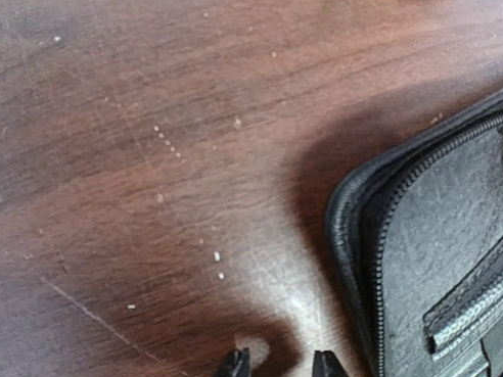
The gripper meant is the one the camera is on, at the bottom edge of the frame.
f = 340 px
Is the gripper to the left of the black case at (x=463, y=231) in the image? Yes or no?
yes
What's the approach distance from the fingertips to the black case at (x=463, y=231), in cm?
2.7
